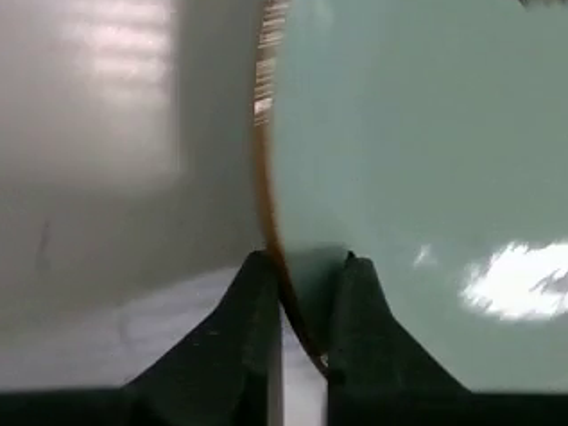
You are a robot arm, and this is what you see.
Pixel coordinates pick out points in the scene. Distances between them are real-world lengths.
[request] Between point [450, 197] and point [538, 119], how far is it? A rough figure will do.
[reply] I get 30 millimeters.
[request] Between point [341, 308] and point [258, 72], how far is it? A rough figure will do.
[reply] I get 51 millimeters.
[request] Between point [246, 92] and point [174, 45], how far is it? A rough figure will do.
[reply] I get 17 millimeters.
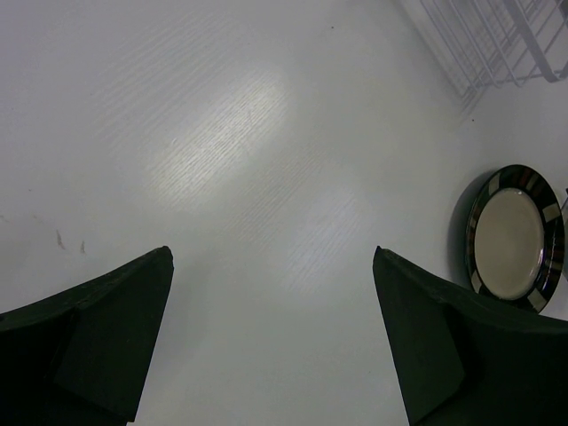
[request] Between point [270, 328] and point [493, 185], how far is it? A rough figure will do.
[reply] I get 353 millimeters.
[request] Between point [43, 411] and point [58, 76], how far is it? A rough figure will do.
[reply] I get 279 millimeters.
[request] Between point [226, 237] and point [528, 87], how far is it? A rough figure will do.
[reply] I get 520 millimeters.
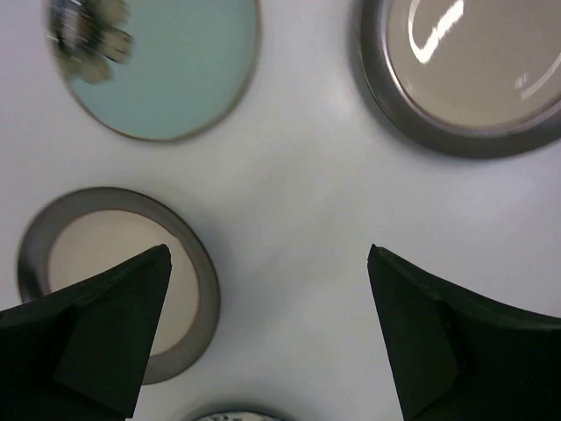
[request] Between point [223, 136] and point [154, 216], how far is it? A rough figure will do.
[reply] I get 107 millimeters.
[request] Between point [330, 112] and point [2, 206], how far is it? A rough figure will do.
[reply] I get 375 millimeters.
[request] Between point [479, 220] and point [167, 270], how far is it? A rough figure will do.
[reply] I get 305 millimeters.
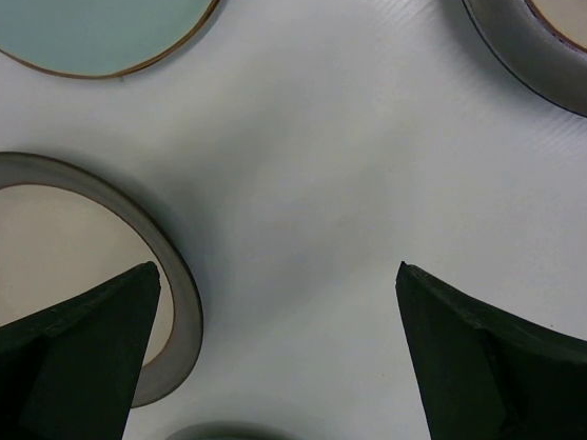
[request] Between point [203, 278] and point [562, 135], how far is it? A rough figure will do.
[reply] I get 247 millimeters.
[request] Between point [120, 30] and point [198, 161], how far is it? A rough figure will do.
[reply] I get 87 millimeters.
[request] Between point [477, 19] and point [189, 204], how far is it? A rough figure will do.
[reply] I get 199 millimeters.
